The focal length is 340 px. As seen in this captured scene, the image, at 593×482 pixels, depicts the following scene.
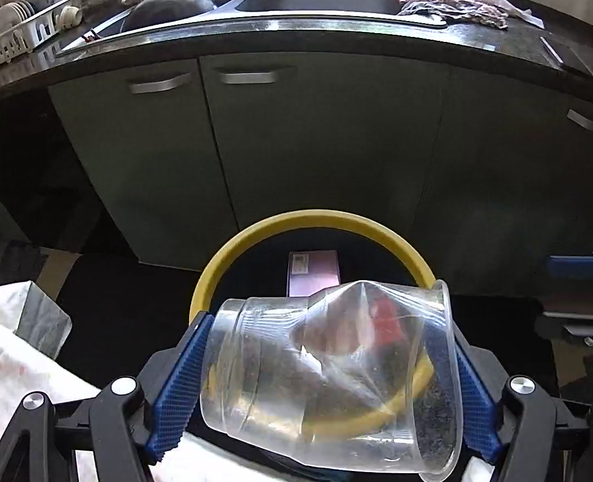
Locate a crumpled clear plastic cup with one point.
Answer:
[321,364]

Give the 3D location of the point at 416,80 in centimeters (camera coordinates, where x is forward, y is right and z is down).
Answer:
(45.4, 18.1, -24.6)

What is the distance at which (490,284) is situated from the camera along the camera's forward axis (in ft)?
2.810

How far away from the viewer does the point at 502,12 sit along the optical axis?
565 mm

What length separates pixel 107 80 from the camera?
522 mm

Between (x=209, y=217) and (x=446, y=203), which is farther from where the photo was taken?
(x=209, y=217)

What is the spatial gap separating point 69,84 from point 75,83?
1.9 cm

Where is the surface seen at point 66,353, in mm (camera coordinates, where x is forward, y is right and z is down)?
(924, -796, 386)

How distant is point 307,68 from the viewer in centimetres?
47.3

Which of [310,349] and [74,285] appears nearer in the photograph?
[310,349]

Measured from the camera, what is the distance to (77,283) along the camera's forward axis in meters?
1.090

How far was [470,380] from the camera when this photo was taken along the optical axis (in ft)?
0.251

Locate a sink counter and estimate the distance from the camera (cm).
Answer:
(321, 28), 41.9 cm

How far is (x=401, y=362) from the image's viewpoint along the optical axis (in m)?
0.088

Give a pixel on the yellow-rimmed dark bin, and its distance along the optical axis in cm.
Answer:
(232, 255), 34.2 cm

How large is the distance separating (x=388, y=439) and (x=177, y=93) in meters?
0.604

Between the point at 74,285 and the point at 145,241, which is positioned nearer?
the point at 145,241

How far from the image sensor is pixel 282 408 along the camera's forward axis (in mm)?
91

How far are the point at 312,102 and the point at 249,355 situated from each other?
0.496 meters

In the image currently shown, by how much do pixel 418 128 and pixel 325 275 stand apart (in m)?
0.328
